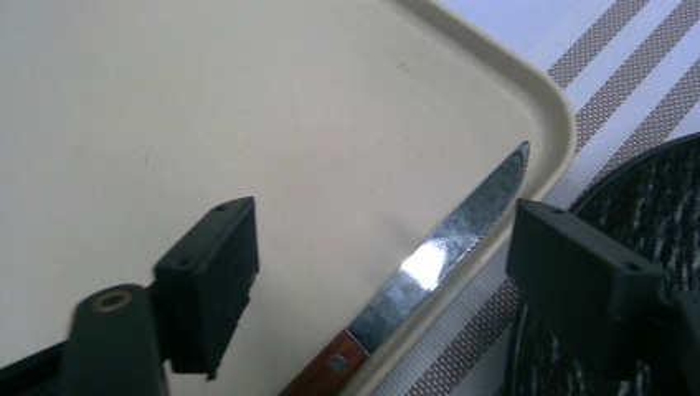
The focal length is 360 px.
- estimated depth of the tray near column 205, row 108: 170 mm.
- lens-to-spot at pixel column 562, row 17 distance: 175 mm.
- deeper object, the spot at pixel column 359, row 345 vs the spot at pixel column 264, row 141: The spot at pixel column 264, row 141.
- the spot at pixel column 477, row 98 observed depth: 162 mm.
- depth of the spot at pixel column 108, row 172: 164 mm.
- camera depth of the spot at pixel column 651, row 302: 64 mm.
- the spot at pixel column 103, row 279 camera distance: 149 mm.
